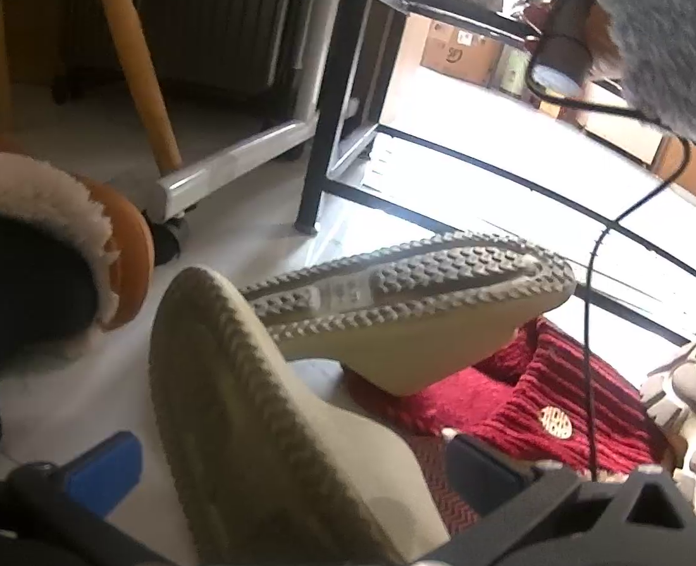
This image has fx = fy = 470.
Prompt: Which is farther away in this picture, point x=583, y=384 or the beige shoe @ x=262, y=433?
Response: point x=583, y=384

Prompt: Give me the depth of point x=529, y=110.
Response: 2.348 metres

